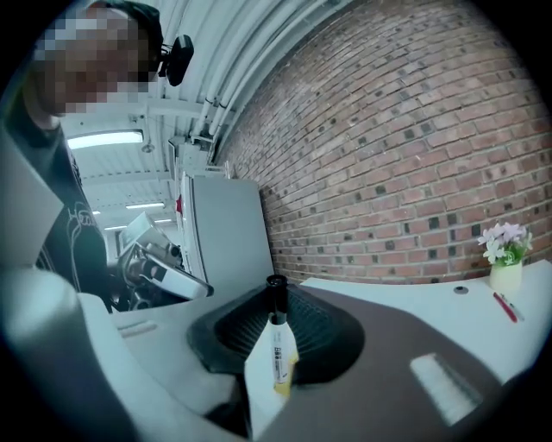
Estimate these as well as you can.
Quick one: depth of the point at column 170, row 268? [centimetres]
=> 12.8 centimetres
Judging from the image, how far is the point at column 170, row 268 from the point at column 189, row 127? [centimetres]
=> 248.1 centimetres
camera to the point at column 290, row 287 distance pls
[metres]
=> 0.099 metres
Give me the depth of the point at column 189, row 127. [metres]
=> 1.603 metres
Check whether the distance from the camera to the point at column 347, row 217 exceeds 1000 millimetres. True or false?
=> false
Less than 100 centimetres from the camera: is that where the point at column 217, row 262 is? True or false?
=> true
